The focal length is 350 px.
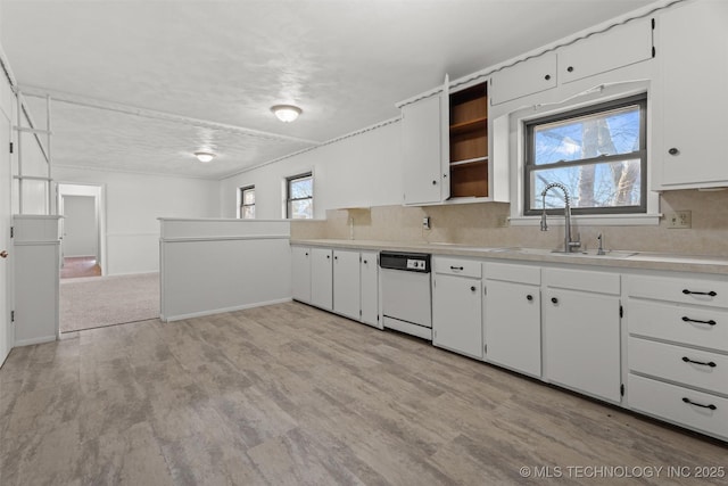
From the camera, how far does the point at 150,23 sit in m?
2.47

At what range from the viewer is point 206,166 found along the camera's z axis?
25.6 ft

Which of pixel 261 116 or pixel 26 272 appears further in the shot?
pixel 261 116

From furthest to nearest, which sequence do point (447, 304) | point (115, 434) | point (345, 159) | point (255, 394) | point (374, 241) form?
point (345, 159) > point (374, 241) > point (447, 304) > point (255, 394) > point (115, 434)

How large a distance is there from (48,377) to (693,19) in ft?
15.7

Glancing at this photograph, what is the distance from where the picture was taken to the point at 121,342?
10.8 feet

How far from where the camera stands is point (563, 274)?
221cm

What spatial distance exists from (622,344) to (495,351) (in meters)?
0.82

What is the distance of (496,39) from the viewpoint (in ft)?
8.79

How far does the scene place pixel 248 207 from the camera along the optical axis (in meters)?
8.51

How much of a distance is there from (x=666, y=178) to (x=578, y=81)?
3.03ft

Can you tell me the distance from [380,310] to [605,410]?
2.02 m

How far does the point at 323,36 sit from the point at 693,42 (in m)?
2.34

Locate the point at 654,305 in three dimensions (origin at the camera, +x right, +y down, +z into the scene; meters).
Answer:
(1.56, 0.34, 1.88)

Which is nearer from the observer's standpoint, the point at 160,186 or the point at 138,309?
the point at 138,309

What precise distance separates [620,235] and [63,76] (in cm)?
501

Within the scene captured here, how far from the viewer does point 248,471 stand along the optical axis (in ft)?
5.06

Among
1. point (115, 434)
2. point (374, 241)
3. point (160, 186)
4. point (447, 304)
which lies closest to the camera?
point (115, 434)

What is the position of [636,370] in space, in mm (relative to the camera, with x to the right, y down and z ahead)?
(1516, 709, 1939)

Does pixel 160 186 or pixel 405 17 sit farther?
pixel 160 186

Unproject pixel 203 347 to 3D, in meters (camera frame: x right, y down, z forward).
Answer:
(-1.45, 0.94, 3.13)

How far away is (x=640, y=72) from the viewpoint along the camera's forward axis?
7.41 feet

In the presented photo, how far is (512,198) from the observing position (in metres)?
3.11
